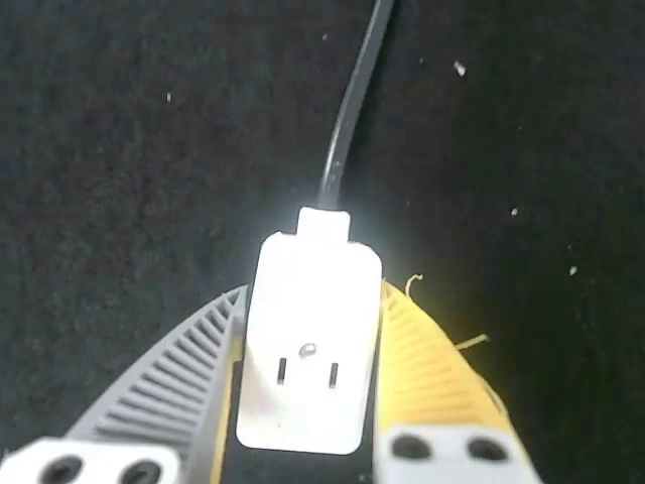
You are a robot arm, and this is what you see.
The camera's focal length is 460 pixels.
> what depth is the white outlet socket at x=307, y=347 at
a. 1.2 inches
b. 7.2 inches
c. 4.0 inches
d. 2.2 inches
c. 4.0 inches
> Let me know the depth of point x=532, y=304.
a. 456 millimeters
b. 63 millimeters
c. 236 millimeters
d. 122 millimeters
d. 122 millimeters
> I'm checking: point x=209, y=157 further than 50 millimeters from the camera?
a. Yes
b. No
a. Yes
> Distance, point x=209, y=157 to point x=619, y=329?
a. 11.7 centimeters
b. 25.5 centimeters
a. 11.7 centimeters
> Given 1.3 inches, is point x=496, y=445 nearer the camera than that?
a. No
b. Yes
a. No
